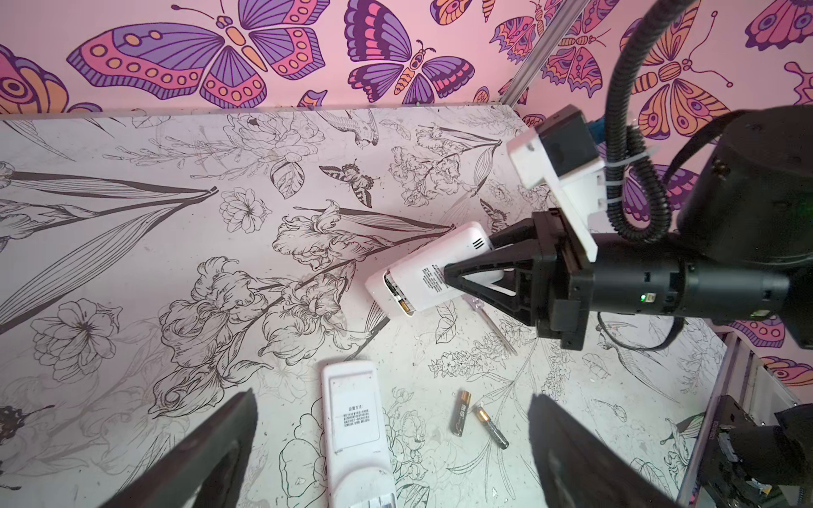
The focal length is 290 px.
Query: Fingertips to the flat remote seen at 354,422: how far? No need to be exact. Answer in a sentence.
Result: It's 20 cm.
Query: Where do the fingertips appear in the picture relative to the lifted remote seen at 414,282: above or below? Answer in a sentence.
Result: The fingertips appear below the lifted remote seen at 414,282 in the picture.
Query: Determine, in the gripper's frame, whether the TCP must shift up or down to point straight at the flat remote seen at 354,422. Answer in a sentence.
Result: Move the gripper down.
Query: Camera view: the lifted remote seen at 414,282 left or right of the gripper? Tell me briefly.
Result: Right, judging by the image.
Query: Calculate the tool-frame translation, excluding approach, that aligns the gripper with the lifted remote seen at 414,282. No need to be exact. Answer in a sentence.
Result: Shift 3 cm right and 6 cm down.
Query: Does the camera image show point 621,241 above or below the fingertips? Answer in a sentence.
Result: Point 621,241 appears above the fingertips in the camera image.
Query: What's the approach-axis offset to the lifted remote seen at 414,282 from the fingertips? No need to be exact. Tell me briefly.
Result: Around 17 cm forward.
